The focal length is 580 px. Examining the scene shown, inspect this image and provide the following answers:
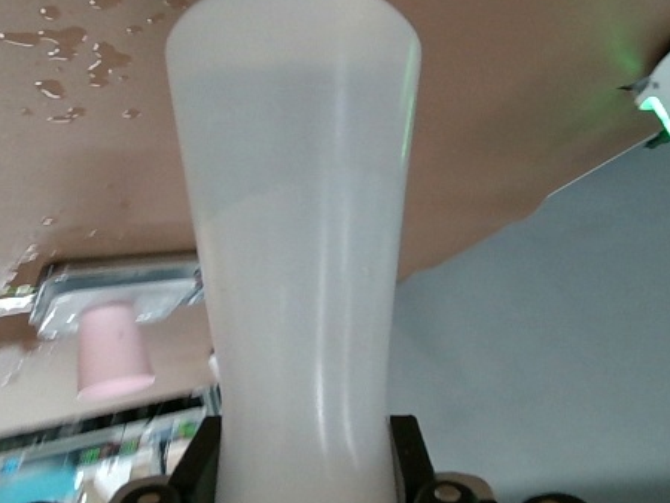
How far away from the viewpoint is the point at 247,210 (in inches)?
5.05

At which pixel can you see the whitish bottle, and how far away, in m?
(301, 243), 0.128 m

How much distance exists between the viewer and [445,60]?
41.9cm

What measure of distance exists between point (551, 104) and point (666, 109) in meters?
0.10

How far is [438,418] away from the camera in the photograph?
1.92 metres

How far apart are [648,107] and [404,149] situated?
491 millimetres

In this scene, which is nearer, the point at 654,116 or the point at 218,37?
the point at 218,37

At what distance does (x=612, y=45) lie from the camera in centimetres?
46.5

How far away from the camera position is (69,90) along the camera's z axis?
1.112 feet

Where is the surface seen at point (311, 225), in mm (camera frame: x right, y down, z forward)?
(-5, -6, 128)

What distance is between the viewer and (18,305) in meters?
0.67

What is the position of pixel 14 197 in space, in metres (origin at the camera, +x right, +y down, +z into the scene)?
(-0.242, -0.041, 0.437)

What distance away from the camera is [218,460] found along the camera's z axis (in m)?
0.14

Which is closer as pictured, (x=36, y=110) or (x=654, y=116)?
(x=36, y=110)

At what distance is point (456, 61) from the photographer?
425mm

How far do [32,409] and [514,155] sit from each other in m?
1.23

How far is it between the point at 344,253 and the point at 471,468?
1.86m

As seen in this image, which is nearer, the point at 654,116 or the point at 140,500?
the point at 140,500
